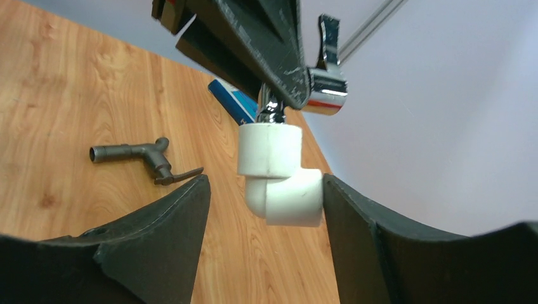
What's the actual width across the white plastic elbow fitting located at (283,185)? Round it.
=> approx. 0.04 metres
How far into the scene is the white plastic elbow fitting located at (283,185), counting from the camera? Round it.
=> approx. 0.14 metres
